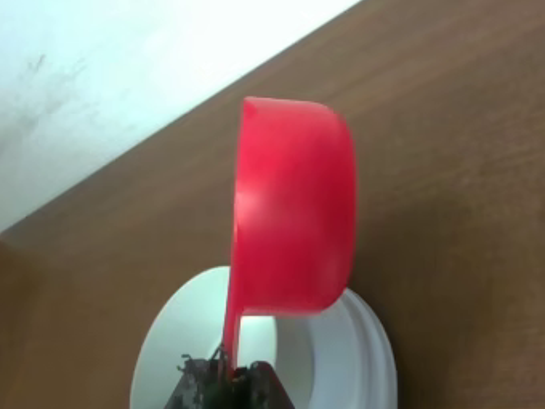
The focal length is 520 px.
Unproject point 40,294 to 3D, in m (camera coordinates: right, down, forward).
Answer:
(-0.328, 0.127, 0.717)

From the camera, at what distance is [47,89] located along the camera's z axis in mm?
665

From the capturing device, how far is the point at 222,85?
630mm

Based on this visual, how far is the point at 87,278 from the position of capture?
2.102 feet

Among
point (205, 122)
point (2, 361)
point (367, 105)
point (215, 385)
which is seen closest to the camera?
point (215, 385)

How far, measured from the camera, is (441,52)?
0.405m

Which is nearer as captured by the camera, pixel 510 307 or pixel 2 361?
pixel 510 307

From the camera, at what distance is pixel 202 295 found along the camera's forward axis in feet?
1.095

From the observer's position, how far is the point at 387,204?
36.9 cm

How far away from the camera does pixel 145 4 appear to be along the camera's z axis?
21.43 inches

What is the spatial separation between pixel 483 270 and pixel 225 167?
302 mm

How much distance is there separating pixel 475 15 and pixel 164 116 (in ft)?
1.350

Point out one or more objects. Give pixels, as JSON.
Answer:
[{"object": "red measuring scoop", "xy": [292, 206]}]

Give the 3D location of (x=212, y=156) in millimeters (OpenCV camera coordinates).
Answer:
(-67, -53, 570)

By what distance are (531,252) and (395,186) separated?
108mm

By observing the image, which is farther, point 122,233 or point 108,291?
point 122,233

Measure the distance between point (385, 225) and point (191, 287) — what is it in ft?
0.452

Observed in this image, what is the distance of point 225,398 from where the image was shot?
81mm
